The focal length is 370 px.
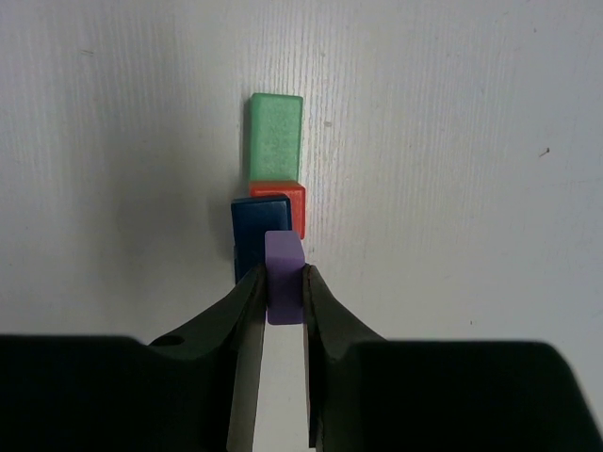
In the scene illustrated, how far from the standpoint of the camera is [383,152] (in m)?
0.263

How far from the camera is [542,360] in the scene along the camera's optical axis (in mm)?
33

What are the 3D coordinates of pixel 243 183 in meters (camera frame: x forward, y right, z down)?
(0.251, -0.040, -0.033)

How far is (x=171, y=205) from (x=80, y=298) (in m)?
0.090

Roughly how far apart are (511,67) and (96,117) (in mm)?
285

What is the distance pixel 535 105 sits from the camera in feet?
0.902

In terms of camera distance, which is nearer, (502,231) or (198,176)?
(198,176)

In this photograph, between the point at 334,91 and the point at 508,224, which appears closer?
the point at 334,91

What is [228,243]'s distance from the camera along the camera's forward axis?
26.0 centimetres

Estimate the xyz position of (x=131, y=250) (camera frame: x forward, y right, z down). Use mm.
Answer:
(249, -116, 13)

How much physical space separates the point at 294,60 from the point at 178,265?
158mm

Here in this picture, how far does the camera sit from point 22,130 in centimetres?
22.0

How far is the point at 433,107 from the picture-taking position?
261 mm

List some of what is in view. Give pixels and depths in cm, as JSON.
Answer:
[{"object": "blue block", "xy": [256, 236], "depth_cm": 18.7}, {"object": "purple block", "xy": [284, 277], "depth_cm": 13.9}]

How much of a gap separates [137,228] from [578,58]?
0.342 metres

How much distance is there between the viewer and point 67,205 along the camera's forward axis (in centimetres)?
23.5

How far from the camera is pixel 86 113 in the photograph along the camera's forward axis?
8.80 inches

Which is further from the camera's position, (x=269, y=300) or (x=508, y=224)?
(x=508, y=224)
